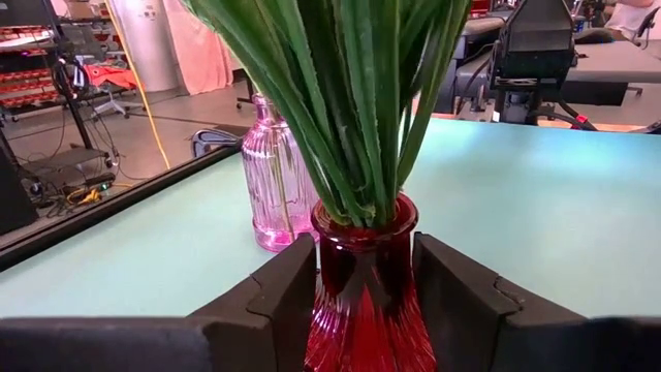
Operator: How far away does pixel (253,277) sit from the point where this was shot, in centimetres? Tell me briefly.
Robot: Depth: 7.4 centimetres.
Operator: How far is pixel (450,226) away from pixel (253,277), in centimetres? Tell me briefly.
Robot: Just about 25.4 centimetres.
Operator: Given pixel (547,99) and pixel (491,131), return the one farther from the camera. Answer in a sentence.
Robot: It's pixel (491,131).
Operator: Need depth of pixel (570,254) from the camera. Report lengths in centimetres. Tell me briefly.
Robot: Estimated at 25.2 centimetres.
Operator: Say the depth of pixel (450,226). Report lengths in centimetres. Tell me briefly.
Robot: About 29.6 centimetres.
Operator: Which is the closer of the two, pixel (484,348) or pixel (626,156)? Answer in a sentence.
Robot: Pixel (484,348) is closer to the camera.
